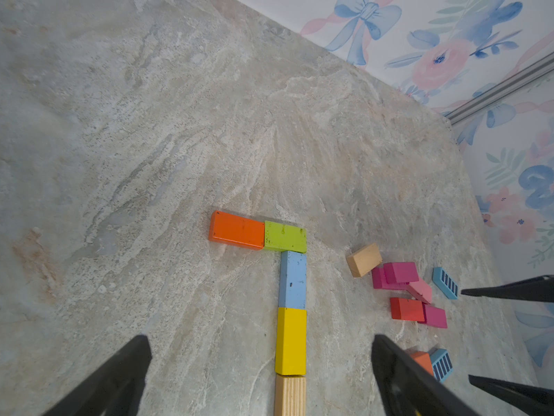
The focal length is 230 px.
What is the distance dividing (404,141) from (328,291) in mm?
419

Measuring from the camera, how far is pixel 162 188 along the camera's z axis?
0.236 m

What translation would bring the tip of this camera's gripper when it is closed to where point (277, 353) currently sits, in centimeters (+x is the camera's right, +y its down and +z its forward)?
(0.6, 9.5, 15.4)

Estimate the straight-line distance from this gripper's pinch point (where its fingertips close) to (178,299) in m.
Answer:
0.152

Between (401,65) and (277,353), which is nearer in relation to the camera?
(277,353)

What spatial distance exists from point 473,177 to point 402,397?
89.8cm

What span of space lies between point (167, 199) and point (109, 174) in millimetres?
56

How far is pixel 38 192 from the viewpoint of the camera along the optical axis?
18.1 centimetres

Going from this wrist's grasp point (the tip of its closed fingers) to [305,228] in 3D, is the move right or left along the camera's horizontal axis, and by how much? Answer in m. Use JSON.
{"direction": "right", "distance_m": 0.045}

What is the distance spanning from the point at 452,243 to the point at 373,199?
10.12 inches

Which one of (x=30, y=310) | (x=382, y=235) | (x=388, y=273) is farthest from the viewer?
(x=382, y=235)

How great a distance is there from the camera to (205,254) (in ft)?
0.790

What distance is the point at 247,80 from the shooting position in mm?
348

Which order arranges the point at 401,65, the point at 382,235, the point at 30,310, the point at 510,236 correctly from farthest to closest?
the point at 510,236 → the point at 401,65 → the point at 382,235 → the point at 30,310

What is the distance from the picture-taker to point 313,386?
0.867 feet

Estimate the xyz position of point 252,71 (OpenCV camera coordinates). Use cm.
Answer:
(-3.8, -19.6, 36.0)

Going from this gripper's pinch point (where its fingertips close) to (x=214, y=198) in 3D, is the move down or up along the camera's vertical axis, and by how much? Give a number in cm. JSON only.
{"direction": "up", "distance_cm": 6.2}

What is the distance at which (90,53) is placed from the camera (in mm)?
236

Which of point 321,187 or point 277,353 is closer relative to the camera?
point 277,353

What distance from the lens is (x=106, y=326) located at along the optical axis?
18.0 centimetres

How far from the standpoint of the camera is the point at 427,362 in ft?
1.173

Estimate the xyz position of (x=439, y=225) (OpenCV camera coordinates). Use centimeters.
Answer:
(35.6, 3.7, 53.7)

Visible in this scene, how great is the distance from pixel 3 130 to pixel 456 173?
87.5 centimetres

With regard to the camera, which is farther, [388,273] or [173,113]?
[388,273]

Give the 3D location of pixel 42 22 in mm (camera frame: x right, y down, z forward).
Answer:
(-235, -174, 220)

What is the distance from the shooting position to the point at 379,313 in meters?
0.354

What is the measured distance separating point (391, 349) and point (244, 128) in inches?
11.44
